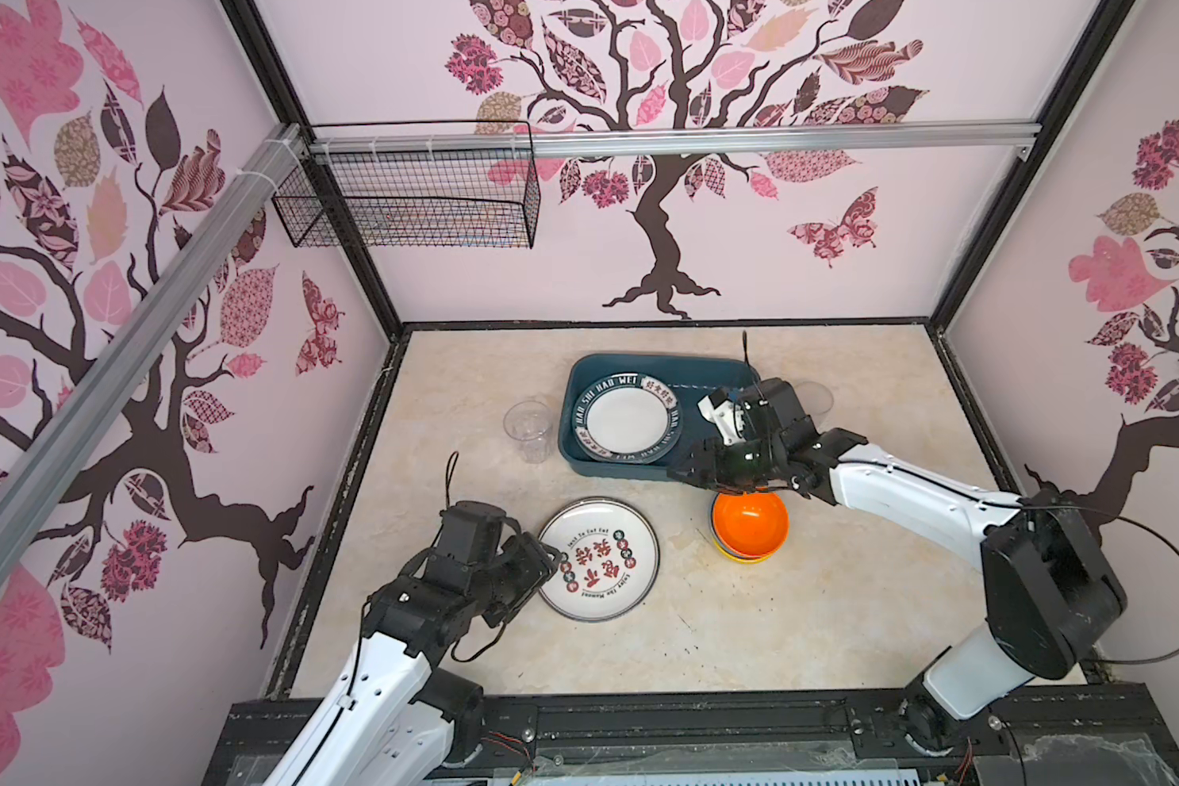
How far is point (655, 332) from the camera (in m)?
1.243
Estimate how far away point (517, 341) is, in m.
1.228
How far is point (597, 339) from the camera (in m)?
1.218
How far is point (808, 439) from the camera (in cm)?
70.4
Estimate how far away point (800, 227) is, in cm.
111.6
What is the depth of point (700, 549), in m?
0.923
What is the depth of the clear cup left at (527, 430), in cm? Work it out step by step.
Edge pixels: (527, 399), (527, 462)
Real size: about 11.2 cm
Apparent size = 462 - 399 = 63 px
Focal length: about 580 px
Depth = focal length * real size / apparent size = 580 * 11.2 / 63 = 103.1 cm
